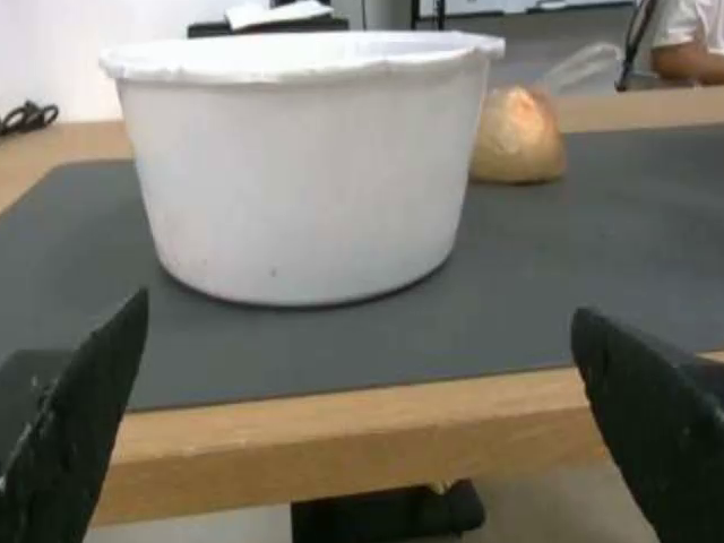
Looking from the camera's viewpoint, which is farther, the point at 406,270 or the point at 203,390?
the point at 406,270

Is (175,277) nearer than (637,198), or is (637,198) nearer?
(175,277)

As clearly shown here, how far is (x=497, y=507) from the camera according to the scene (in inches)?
52.78

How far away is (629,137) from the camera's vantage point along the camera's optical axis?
63.8 cm

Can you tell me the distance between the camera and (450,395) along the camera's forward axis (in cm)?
25.0

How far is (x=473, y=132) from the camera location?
31.9 centimetres

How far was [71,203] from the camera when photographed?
1.482 ft

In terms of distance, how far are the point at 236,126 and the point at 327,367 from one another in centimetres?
9.4

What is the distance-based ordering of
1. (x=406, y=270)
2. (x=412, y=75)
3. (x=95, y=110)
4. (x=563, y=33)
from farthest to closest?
(x=563, y=33) → (x=95, y=110) → (x=406, y=270) → (x=412, y=75)

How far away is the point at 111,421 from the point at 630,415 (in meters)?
0.10

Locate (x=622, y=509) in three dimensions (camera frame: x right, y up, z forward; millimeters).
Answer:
(629, -434, 1350)

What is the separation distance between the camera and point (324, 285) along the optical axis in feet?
0.96

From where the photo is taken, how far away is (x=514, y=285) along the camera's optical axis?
330 mm

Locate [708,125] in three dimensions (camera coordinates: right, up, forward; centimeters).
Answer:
(40.7, 12.8, 68.9)

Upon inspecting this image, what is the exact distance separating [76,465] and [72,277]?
0.27m

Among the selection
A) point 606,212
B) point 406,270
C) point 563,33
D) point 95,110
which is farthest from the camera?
point 563,33

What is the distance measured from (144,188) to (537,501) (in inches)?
50.48

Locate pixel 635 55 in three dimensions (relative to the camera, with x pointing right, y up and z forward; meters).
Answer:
(1.048, 0.620, 2.251)

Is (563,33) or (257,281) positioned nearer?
(257,281)

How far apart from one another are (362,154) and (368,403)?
90 mm

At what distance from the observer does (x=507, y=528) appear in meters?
1.28

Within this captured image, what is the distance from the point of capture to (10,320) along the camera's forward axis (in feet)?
0.93

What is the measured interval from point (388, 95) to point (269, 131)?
0.06 m
